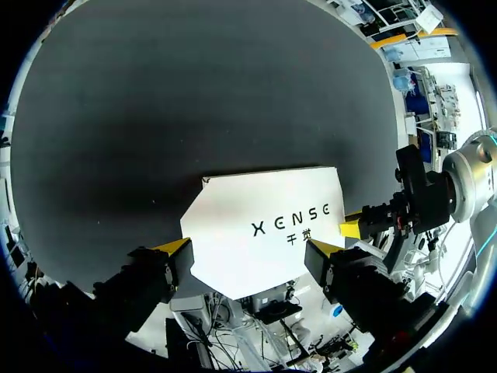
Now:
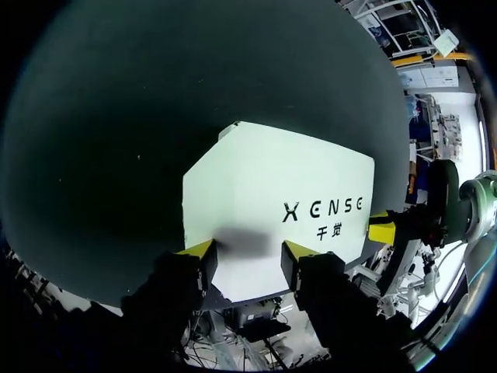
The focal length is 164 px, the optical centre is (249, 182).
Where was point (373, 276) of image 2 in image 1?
[380, 254]
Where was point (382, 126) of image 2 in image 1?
[358, 125]
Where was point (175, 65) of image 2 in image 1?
[161, 132]
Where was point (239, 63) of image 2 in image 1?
[208, 117]
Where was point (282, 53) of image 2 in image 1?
[244, 92]
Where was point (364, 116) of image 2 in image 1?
[334, 123]
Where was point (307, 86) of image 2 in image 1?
[269, 118]
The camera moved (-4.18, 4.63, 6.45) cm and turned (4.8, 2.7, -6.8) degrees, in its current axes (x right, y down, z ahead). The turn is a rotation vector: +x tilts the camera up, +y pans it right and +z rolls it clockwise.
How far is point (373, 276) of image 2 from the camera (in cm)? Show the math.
Match in image 1: (380, 254)
Lens distortion: too large to triangulate
Estimated depth ≈ 90.2 cm
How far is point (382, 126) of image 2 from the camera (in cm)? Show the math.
Match in image 1: (358, 125)
Lens distortion: too large to triangulate
Estimated depth ≈ 25.3 cm
